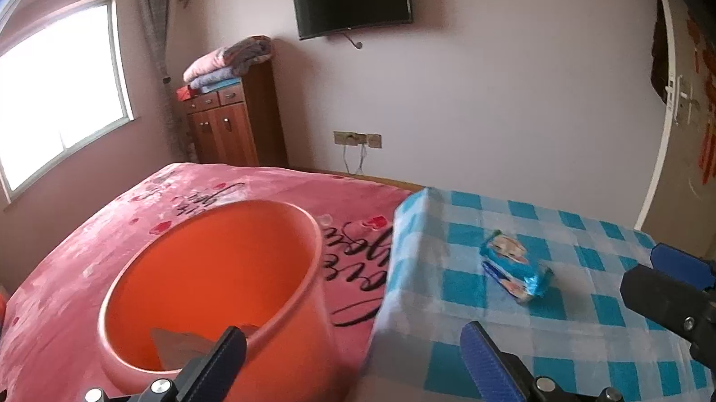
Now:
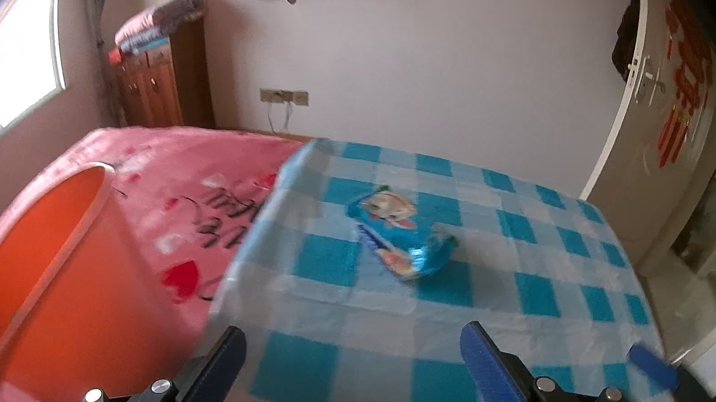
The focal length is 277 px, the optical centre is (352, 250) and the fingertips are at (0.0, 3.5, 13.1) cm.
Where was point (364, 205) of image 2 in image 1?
[490, 246]
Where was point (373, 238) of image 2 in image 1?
[497, 271]
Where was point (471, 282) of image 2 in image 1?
[563, 302]
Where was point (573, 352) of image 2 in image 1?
[636, 352]
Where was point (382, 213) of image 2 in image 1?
[503, 252]
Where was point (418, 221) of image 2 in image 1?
[529, 258]
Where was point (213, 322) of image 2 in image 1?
[385, 337]
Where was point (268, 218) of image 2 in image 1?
[411, 256]
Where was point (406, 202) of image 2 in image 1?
[517, 243]
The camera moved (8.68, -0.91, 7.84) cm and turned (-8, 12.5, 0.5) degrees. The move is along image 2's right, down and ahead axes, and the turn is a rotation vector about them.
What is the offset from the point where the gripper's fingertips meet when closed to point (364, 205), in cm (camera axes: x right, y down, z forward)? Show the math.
Match in image 1: (490, 246)
Lens distortion: too large to triangulate
Estimated depth ~ 25.3 cm
Right of the camera = (x - centre x) * depth / focal length = (364 - 352) * 25.3 / 277 = 1.1 cm
Down from the camera = (y - centre y) * depth / focal length = (205 - 250) * 25.3 / 277 = -4.1 cm
From the fingertips = (right, down, depth) - fingertips = (1.1, -4.1, 25.3) - (0.0, 3.5, 13.1) = (1.1, -7.6, 12.2) cm
Is that point where the fingertips would close? no
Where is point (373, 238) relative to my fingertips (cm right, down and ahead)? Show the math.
Match in image 1: (497, 271)
Lens distortion: too large to triangulate
Estimated depth ~ 26.5 cm
Right of the camera = (x - centre x) * depth / focal length = (373 - 352) * 26.5 / 277 = 2.0 cm
Down from the camera = (y - centre y) * depth / focal length = (238 - 250) * 26.5 / 277 = -1.1 cm
From the fingertips = (right, down, depth) - fingertips = (2.0, -1.1, 26.5) - (0.0, 3.5, 13.1) = (2.0, -4.6, 13.4) cm
Is that point where the fingertips would close? no
